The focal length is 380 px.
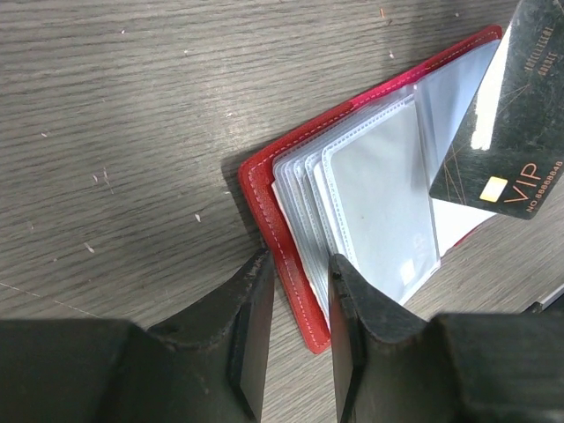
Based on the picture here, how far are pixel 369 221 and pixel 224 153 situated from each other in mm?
63

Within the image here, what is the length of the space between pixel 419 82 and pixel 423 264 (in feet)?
0.277

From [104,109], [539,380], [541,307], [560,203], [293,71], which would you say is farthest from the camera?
[541,307]

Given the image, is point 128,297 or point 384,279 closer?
point 128,297

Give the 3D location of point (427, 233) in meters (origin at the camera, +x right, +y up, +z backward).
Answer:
(0.069, -0.011, -0.177)

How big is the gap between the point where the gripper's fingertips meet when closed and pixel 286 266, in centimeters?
0.7

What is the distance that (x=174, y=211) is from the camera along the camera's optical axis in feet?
0.429

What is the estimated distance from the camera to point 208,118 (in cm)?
12.8

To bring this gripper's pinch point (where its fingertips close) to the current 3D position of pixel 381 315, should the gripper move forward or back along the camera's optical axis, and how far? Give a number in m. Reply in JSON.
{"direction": "back", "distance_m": 0.067}

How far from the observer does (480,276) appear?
0.249 metres

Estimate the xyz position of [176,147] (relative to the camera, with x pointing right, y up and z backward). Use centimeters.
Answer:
(-3.4, 2.1, -12.5)

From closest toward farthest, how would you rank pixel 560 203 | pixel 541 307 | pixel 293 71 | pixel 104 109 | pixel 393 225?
pixel 104 109, pixel 293 71, pixel 393 225, pixel 560 203, pixel 541 307

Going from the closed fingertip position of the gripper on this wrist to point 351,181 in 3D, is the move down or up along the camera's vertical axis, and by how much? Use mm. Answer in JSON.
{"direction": "up", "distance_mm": 30}

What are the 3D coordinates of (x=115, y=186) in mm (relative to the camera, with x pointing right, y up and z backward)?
(-51, 8, -119)

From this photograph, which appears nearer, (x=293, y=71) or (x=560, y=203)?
(x=293, y=71)

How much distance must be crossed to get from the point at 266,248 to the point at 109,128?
69 millimetres

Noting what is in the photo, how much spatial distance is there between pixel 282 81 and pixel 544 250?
0.888ft

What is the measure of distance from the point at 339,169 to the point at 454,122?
0.073m

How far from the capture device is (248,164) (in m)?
0.134

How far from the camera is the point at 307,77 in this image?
0.141 m

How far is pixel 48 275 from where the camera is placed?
0.383ft

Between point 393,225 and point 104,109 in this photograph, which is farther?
point 393,225

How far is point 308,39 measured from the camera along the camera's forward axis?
5.41 inches

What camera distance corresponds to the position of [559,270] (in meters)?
0.317

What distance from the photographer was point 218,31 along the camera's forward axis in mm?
122

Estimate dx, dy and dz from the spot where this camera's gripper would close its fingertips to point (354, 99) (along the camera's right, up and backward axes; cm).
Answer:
(2.3, 6.4, -0.3)

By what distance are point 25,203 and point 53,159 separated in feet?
0.046
